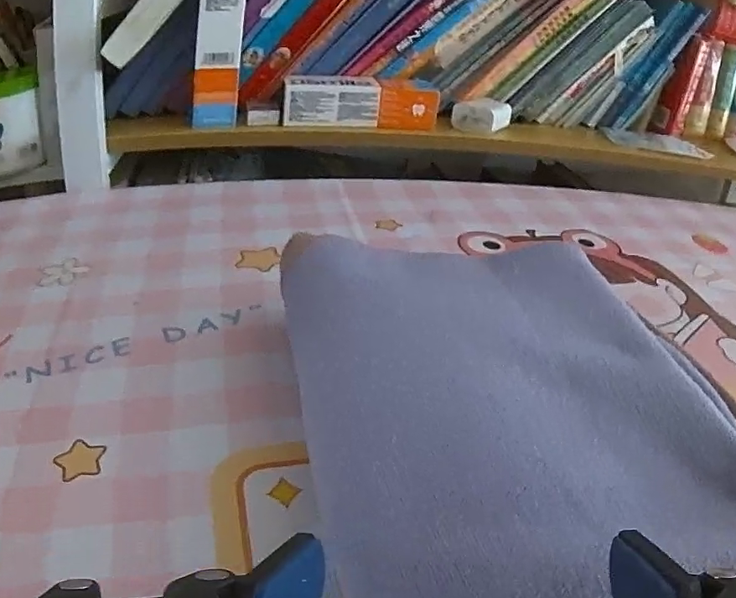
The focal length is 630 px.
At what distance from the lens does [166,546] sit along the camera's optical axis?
21.8cm

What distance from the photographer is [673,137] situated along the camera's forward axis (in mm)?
661

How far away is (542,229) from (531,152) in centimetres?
14.0

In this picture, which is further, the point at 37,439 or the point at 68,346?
the point at 68,346

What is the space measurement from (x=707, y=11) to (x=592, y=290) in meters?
0.53

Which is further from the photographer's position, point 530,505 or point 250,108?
point 250,108

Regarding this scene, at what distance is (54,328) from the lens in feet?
1.11

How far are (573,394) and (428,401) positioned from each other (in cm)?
5.8

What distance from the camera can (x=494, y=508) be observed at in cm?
18.9

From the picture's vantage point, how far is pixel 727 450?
0.670ft

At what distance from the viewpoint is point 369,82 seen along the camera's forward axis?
574 millimetres

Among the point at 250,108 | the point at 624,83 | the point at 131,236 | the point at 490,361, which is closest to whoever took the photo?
the point at 490,361

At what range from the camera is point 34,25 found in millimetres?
639

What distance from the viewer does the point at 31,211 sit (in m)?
0.49

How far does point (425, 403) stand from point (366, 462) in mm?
32

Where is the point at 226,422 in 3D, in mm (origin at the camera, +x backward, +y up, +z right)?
(-281, -55, -66)

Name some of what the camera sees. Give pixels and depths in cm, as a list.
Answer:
- wooden shelf (468,137): 58.6 cm

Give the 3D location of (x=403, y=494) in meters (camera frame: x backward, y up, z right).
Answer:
(-0.198, -0.064, 0.011)
